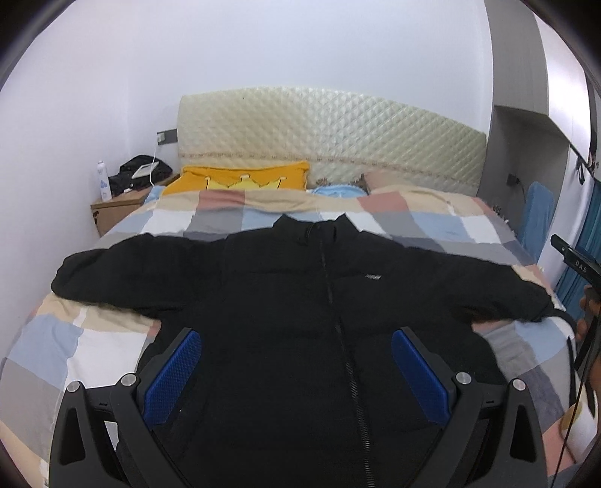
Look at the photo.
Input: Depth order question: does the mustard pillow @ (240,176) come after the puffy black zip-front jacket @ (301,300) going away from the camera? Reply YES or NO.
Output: YES.
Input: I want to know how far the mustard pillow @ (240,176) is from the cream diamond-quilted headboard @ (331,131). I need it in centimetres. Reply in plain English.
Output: As the crow flies, the mustard pillow @ (240,176) to the cream diamond-quilted headboard @ (331,131) is 48.5 cm.
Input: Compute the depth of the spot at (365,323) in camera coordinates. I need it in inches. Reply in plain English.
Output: Relative to the camera, the spot at (365,323) sits at a depth of 13.7 in.
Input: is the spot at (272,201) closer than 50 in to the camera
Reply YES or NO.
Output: YES.
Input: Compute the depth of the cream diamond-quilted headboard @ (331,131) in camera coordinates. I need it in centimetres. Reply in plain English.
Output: The cream diamond-quilted headboard @ (331,131) lies at roughly 98.0 cm from the camera.
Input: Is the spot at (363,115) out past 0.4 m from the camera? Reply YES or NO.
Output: YES.
